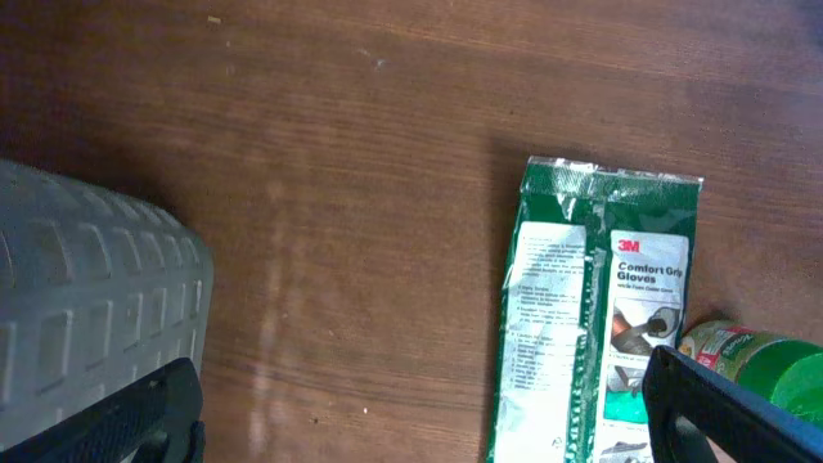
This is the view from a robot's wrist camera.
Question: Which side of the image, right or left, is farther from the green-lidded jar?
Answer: left

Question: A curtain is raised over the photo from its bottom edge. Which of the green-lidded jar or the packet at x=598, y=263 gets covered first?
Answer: the green-lidded jar

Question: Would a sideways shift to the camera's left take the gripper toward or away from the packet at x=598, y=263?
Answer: away from

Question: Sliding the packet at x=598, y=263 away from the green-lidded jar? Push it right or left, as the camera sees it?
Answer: left

